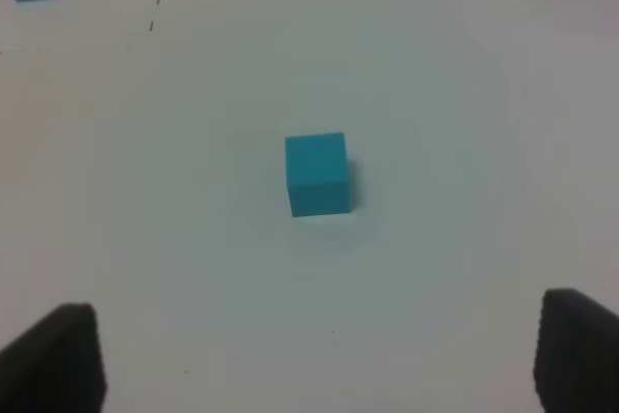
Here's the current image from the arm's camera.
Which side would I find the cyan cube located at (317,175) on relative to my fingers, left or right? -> right
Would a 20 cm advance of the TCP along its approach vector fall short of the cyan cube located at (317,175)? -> Yes
